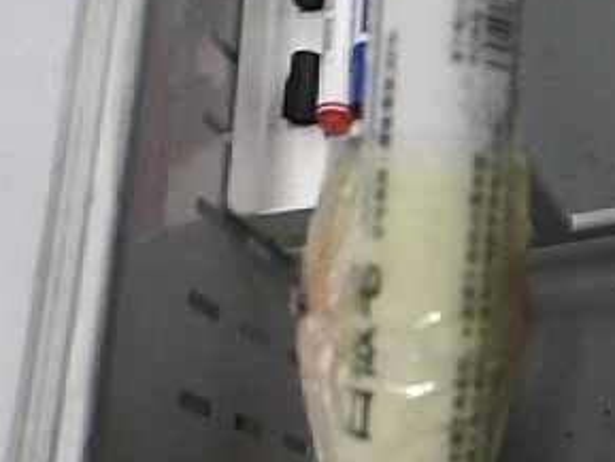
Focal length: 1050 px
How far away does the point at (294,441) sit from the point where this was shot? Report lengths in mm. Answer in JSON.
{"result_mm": 483}
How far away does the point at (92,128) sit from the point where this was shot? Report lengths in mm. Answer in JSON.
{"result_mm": 300}
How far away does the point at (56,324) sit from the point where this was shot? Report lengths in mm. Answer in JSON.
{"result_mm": 276}
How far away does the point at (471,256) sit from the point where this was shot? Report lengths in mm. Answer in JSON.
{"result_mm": 98}
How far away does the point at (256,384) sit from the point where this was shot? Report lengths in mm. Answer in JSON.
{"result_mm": 457}
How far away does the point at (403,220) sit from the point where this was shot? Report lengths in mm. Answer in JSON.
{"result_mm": 97}
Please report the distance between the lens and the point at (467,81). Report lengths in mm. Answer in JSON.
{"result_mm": 96}
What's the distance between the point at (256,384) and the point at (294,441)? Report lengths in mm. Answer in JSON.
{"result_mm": 43}
